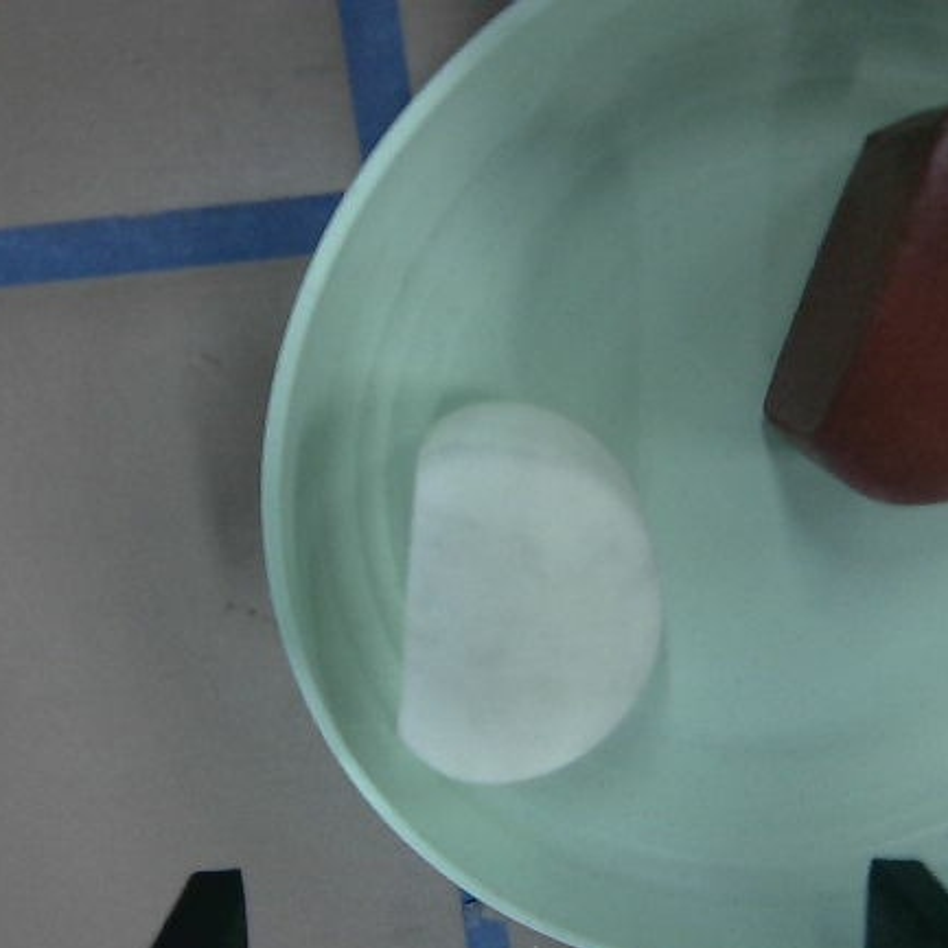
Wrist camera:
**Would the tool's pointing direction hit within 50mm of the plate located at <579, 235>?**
No.

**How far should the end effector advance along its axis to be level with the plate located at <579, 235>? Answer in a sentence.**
That'd be 27mm.

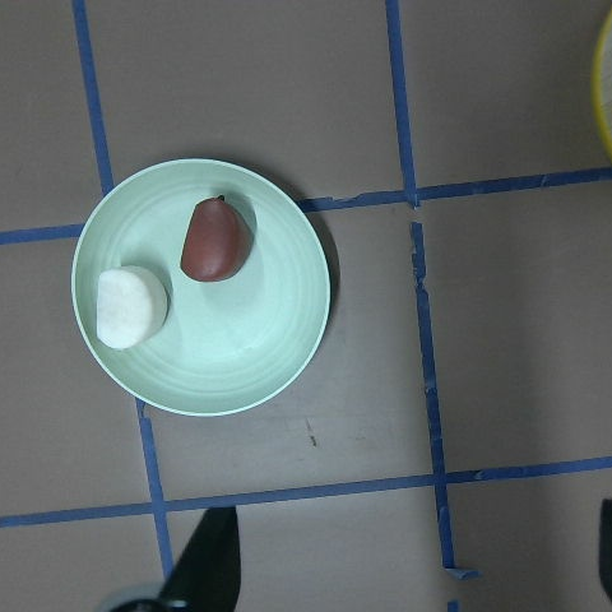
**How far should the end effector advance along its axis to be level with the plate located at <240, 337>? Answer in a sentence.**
That'd be 324mm.

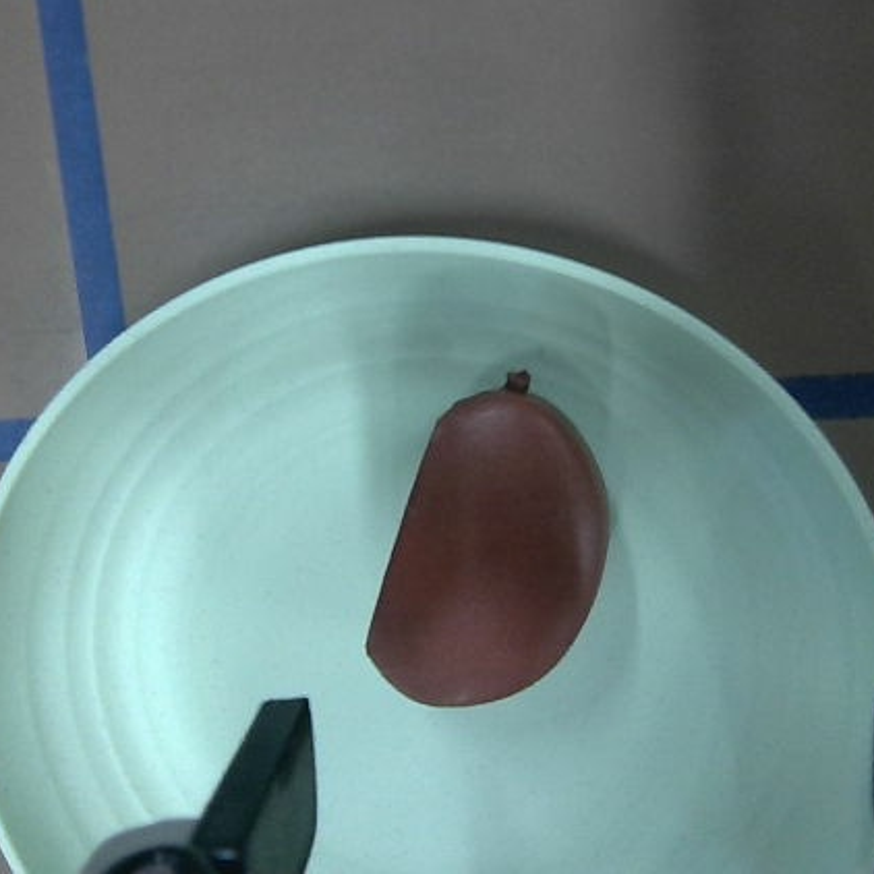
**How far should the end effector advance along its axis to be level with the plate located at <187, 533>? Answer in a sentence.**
That'd be 60mm.

